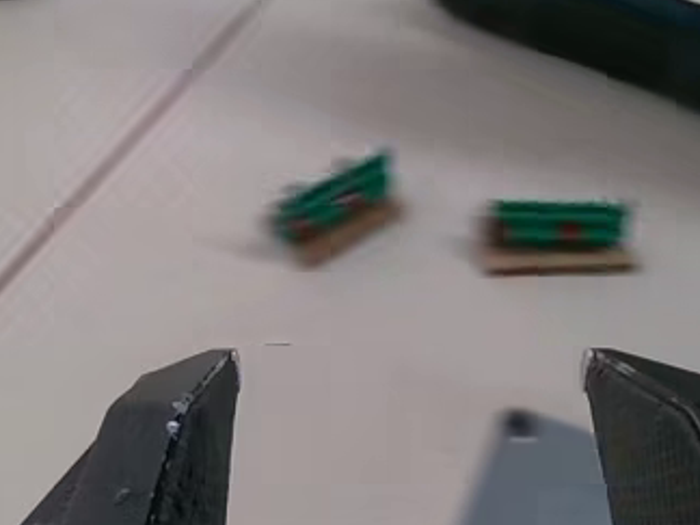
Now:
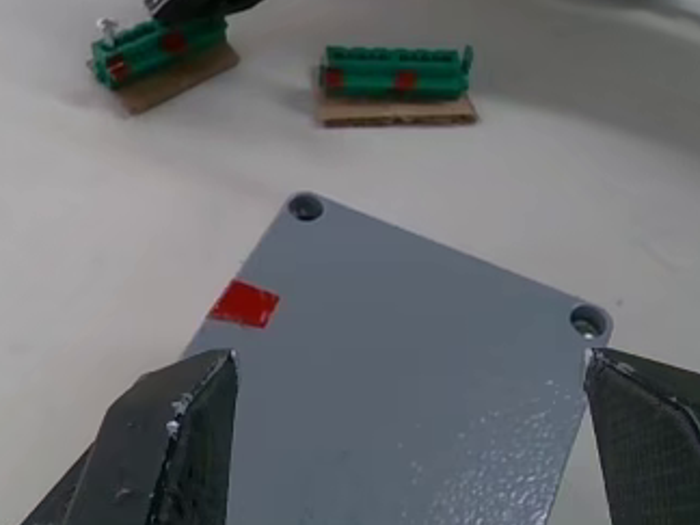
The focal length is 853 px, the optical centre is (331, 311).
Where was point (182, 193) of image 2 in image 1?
[363, 342]
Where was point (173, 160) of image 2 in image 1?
[352, 310]
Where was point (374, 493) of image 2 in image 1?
out of view
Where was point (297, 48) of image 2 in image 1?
[457, 200]
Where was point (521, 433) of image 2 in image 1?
out of view
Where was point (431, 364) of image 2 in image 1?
out of view
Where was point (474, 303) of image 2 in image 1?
out of view
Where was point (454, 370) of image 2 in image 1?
out of view
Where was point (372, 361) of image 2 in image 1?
out of view
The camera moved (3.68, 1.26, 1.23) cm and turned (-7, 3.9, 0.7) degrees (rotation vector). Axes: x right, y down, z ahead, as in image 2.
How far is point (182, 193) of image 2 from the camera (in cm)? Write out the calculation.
In image 1: (363, 342)
Lens distortion: small
With the camera's turn undone = (363, 342) rotated by (7, -3.9, -0.7) degrees = (305, 238)
Parallax in x = 305 − 182 = 123 px
Pixels from centre = 305 − 331 = -26 px
Depth = (focal length × move right − pixels from centre × move ahead) ÷ parallax = (853 × 3.68 − (-26) × 1.23) ÷ 123 = (3139.04 − (-31.98)) ÷ 123 = 3171.02 ÷ 123 = 25.8 cm
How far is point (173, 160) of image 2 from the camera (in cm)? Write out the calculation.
In image 1: (352, 310)
Lens distortion: small
With the camera's turn undone = (352, 310) rotated by (7, -3.9, -0.7) degrees = (293, 205)
Parallax in x = 293 − 173 = 120 px
Pixels from centre = 293 − 331 = -38 px
Depth = (focal length × move right − pixels from centre × move ahead) ÷ parallax = (853 × 3.68 − (-38) × 1.23) ÷ 120 = (3139.04 − (-46.74)) ÷ 120 = 3185.78 ÷ 120 = 26.5 cm
